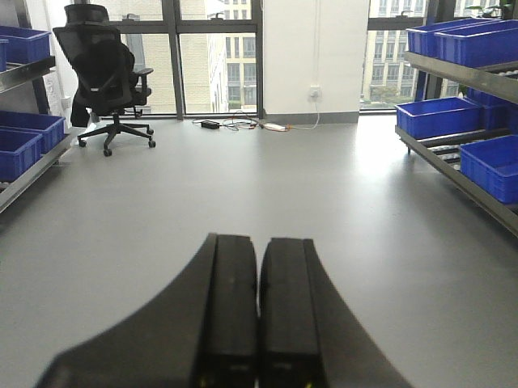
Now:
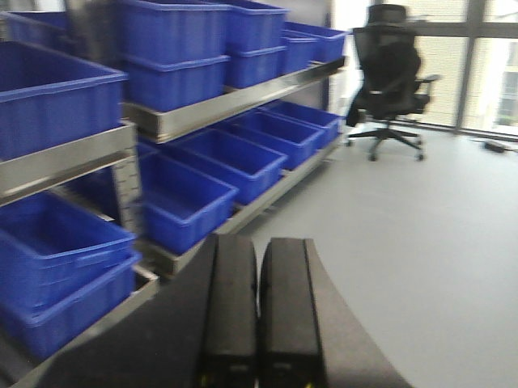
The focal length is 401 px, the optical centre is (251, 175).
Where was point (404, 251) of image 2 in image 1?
[406, 250]
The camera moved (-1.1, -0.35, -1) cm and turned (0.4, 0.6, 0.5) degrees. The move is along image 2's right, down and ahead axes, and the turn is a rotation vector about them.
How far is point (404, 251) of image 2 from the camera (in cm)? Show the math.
In image 1: (406, 250)
Lens distortion: small
Corrected for the turn = (406, 250) rotated by (-0.4, -0.6, -0.5) degrees = (402, 251)
Disparity in x = 402 - 404 = -2 px, too small to triangulate
Estimated depth ≈ 191.0 cm
